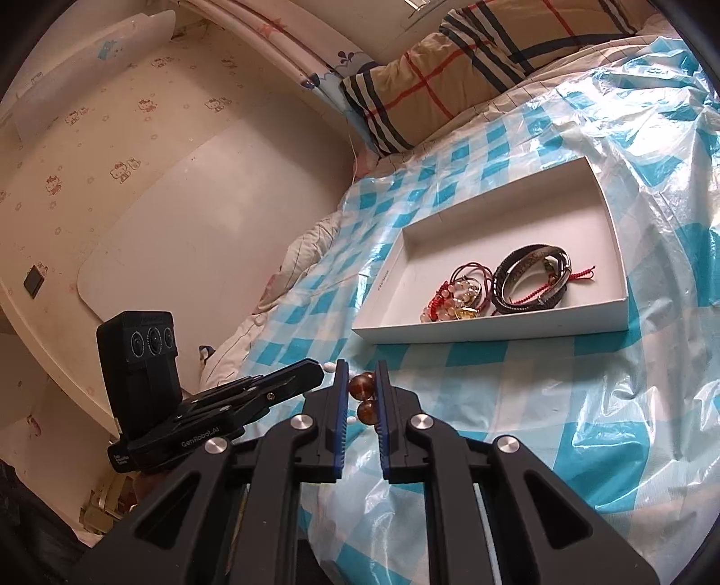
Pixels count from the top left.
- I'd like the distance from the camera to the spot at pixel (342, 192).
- around 120.4 cm
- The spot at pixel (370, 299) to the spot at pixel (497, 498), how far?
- around 31.2 cm
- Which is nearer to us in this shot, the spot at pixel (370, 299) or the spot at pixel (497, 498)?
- the spot at pixel (497, 498)
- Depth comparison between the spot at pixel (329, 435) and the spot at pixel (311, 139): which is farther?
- the spot at pixel (311, 139)
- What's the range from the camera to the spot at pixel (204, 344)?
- around 78.7 cm
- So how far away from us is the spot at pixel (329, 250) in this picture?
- around 81.7 cm
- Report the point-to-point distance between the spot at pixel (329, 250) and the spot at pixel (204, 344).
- around 50.5 cm
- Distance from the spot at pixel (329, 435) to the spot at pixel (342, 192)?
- around 125.3 cm
